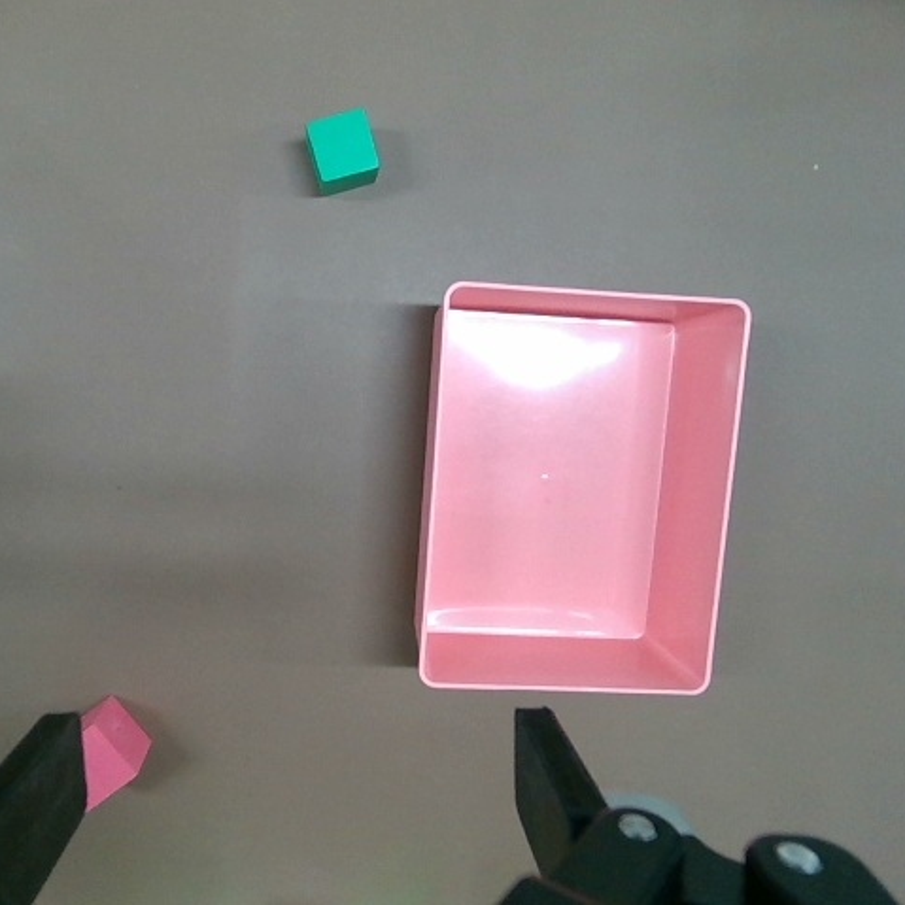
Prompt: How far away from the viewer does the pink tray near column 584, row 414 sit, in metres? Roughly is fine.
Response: 0.67 metres

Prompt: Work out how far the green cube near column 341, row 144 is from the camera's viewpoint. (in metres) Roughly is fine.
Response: 0.58 metres

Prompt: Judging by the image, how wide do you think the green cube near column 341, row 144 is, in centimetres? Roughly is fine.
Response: 5 centimetres

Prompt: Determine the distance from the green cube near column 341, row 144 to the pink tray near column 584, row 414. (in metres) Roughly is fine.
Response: 0.32 metres

